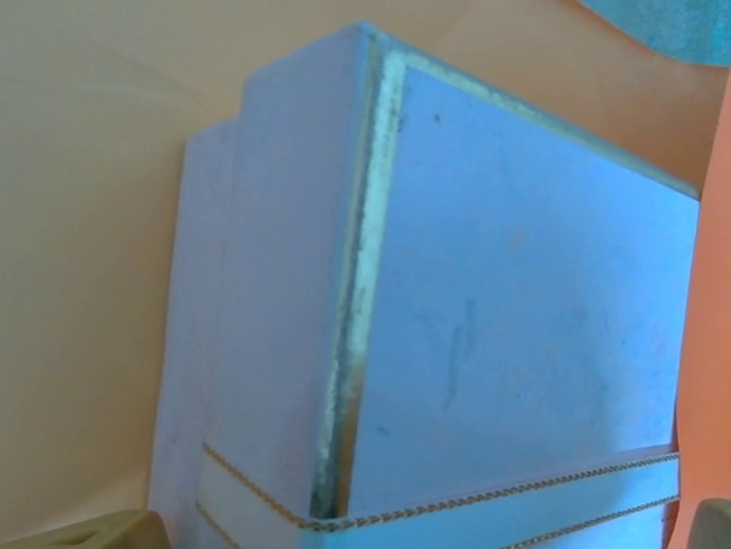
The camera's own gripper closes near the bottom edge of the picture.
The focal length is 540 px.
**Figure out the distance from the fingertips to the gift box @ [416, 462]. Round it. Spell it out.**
Three centimetres.

